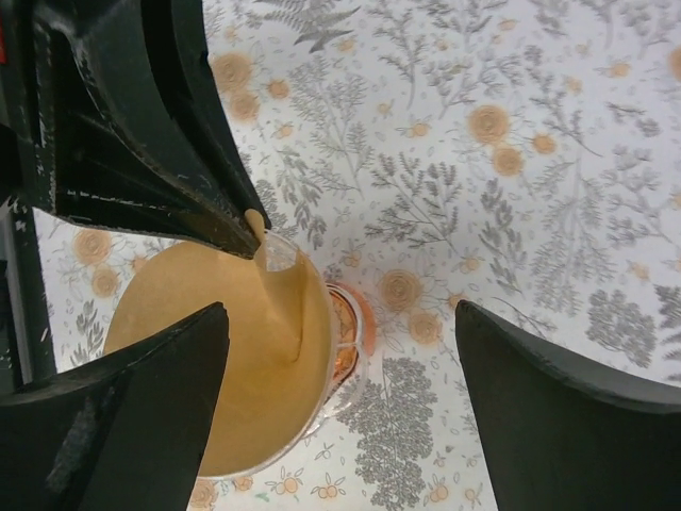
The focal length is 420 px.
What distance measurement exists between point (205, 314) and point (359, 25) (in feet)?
1.297

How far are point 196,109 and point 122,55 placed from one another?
43 mm

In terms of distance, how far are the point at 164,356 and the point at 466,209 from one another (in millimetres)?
341

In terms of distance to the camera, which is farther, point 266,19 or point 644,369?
point 266,19

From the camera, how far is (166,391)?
0.317 ft

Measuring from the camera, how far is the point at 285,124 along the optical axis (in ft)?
1.356

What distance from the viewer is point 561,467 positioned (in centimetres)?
7.7

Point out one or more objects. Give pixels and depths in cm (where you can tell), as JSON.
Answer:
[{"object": "filter", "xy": [261, 389], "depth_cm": 16.5}, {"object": "dripper", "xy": [355, 318]}]

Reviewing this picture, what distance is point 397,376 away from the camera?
375 millimetres

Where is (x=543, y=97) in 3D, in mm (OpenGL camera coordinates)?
(193, 158, -401)

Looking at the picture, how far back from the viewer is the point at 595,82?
15.75 inches

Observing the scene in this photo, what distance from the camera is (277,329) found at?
17.6cm

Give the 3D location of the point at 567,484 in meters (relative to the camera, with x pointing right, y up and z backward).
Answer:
(0.041, -0.041, -0.075)

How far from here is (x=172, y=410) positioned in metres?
0.100

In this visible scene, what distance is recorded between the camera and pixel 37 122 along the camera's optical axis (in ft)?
0.351

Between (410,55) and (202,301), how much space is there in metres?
0.342

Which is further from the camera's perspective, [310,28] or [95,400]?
[310,28]

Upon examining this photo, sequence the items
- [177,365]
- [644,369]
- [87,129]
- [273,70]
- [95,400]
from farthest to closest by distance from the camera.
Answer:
[273,70] > [644,369] > [87,129] > [177,365] > [95,400]
